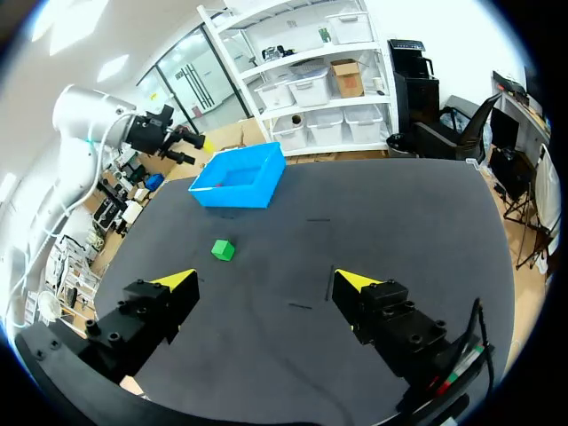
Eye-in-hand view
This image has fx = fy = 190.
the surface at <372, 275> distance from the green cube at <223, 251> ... 262 millimeters.
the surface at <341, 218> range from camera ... 324 millimeters.
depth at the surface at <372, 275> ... 234 millimeters.
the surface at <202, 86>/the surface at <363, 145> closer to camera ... The surface at <363, 145>.
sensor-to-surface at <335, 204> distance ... 350 millimeters.
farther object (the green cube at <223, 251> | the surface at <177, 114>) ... The surface at <177, 114>.
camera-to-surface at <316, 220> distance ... 345 millimeters.
